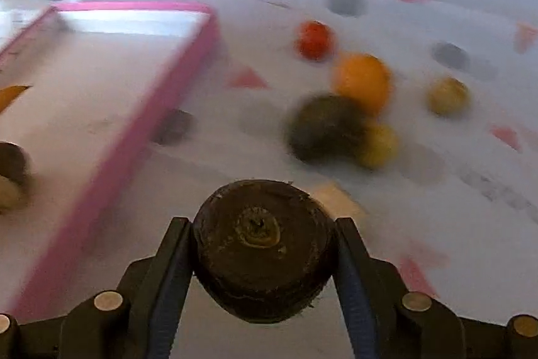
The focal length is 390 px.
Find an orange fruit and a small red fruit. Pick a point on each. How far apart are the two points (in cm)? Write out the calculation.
Orange fruit: at (364, 77), depth: about 22.4 cm
Small red fruit: at (314, 40), depth: about 27.2 cm
Gap in the image plane: about 3.9 cm
Depth gap = 27.2 - 22.4 = 4.8 cm
Straight-line distance = sqrt(gap in the image plane^2 + depth gap^2) = sqrt(3.9^2 + 4.8^2) = 6.2 cm
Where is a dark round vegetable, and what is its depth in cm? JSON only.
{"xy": [263, 248], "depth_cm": 9.9}
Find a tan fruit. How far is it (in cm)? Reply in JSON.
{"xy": [448, 96], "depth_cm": 22.8}
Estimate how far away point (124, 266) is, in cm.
17.8
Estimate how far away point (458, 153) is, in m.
0.216
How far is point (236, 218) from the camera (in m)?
0.105
